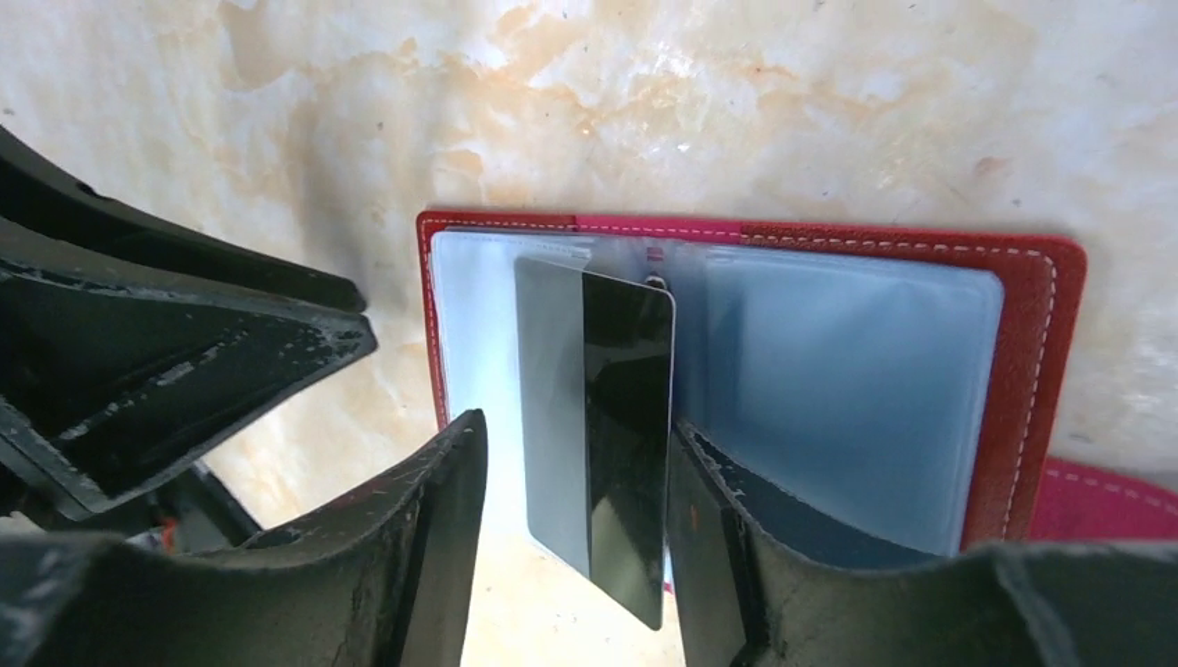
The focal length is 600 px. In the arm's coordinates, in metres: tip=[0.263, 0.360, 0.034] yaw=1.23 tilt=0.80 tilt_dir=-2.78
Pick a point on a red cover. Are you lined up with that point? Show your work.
Red cover: at (1037, 264)
Going straight down, the gripper lands at: (581, 415)
Gap right in the picture ≈ 0.087 m
Gap up in the picture ≈ 0.046 m
Picture right, in the arm's axes = (cos(yaw), sin(yaw)) = (cos(1.23), sin(1.23)) = (0.334, 0.942)
Picture up, in the arm's axes = (-sin(yaw), cos(yaw)) = (-0.942, 0.334)
Move = gap right × picture right + gap up × picture up = 0.087 × (0.334, 0.942) + 0.046 × (-0.942, 0.334) = (-0.014, 0.097) m
Goal = tip + move = (0.263, 0.360) + (-0.014, 0.097) = (0.249, 0.457) m
Distance to move = √((-0.014)² + 0.097²) = 0.098 m
Lined up (within 0.02 m)? 0.098 ≥ 0.02, so no
